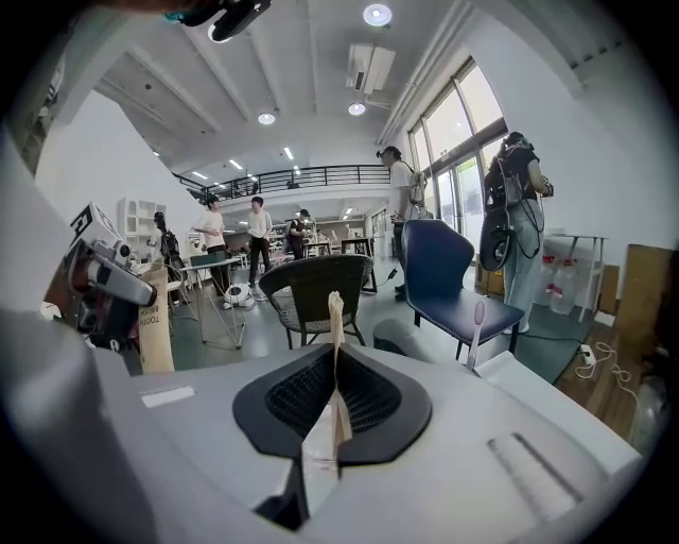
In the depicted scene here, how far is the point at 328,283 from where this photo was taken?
0.573 metres

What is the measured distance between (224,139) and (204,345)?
720.3cm

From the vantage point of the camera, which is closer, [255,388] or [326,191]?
[255,388]

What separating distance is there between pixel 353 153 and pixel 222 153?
17.152 ft

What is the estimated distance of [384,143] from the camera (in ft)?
16.815

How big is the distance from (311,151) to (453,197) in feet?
16.234

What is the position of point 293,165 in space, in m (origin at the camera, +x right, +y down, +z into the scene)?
(-1.888, -3.858, 5.508)

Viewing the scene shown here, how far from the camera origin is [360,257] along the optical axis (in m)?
0.590

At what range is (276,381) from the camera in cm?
6.4

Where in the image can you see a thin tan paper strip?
(335, 320)

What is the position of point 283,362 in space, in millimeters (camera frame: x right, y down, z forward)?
(-32, 53, 76)

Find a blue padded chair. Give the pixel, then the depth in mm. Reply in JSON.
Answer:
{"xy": [447, 271], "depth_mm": 730}

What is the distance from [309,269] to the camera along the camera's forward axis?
1.728 ft

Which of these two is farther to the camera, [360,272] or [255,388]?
[360,272]

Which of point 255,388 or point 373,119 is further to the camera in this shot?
point 373,119

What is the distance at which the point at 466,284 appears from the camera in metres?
2.086

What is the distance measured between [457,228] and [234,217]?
7.495m

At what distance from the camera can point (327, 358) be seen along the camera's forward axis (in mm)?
95

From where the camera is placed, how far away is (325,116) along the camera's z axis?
435.3 cm
